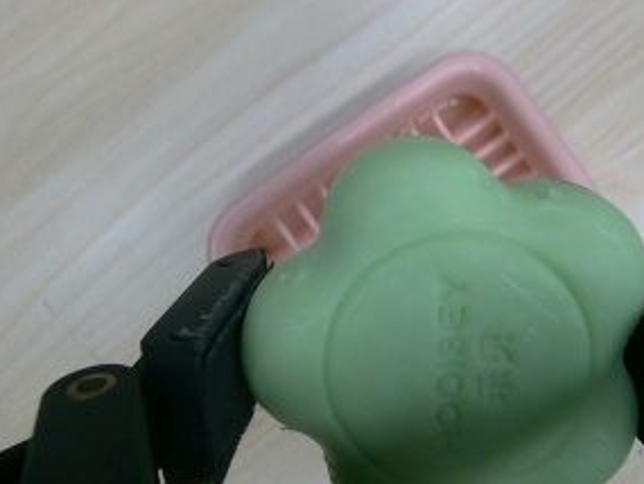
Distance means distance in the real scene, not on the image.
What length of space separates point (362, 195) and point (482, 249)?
1.8 cm

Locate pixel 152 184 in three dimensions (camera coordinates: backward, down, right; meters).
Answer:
(-0.202, -0.022, -0.065)

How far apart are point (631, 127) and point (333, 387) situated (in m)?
0.18

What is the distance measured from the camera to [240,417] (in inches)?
3.20

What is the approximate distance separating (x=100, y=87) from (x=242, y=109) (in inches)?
2.22

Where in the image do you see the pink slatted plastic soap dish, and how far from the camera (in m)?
[448,100], 0.181 m

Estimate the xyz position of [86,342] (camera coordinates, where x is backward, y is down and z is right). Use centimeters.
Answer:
(-20.2, 3.9, -9.0)

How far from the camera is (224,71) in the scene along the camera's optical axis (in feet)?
0.66

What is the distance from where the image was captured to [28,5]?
20.9cm

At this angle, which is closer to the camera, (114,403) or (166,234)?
(114,403)

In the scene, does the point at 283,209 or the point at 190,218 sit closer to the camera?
the point at 283,209

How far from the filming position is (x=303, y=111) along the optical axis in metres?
0.20

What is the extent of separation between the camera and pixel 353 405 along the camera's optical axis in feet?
0.24

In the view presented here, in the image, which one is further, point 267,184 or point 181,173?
point 181,173

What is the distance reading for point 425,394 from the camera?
0.07 metres

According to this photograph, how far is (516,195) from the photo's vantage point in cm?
6.8

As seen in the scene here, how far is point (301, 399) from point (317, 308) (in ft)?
0.05

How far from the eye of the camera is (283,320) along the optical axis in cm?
7.3
